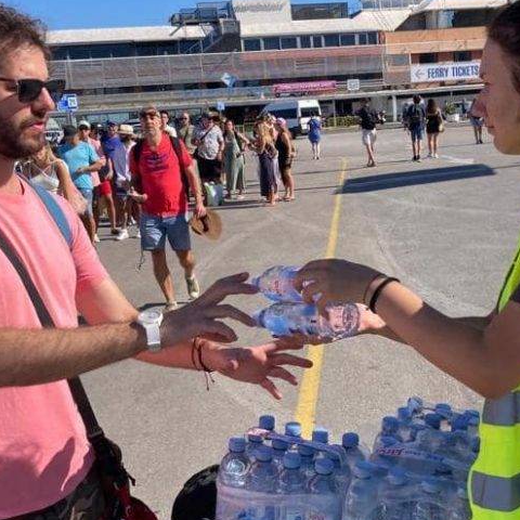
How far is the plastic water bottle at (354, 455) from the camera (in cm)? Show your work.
Edges: (346, 432), (358, 465)
Physical span: about 12.4 cm
Span in pixels = sqrt((358 - 346)^2 + (465 - 432)^2) = 35 px
Focal length: about 750 px
Distance from the camera = focal length * physical span / span in pixels = 750 * 12.4 / 35 = 265.7 cm
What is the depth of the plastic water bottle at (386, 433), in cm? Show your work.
Edges: (387, 415), (387, 448)
Physical span: about 11.9 cm
Span in pixels = 448 - 415 = 33 px
Distance from the camera = focal length * physical span / span in pixels = 750 * 11.9 / 33 = 270.5 cm
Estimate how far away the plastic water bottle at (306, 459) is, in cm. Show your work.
Edges: (301, 444), (308, 477)
Physical span: about 11.3 cm
Span in pixels = sqrt((308 - 301)^2 + (477 - 444)^2) = 34 px
Distance from the camera = focal length * physical span / span in pixels = 750 * 11.3 / 34 = 249.3 cm
